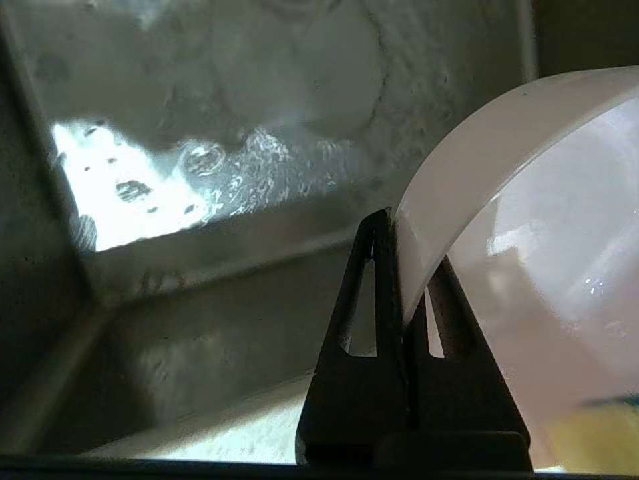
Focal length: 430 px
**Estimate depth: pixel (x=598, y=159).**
Its depth is about 14.5 centimeters.

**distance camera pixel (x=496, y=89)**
It's roughly 47.1 centimeters from the lens.

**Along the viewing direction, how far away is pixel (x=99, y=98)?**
Around 36.4 centimeters.

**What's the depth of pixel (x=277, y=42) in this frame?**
39.7 centimeters.

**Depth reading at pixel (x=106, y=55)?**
36.2 centimeters.

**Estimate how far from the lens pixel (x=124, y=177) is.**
37.5 centimeters from the camera.

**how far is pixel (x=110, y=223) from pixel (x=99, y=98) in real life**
It's about 10.2 centimeters.

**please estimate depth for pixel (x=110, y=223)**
Around 37.6 centimeters.

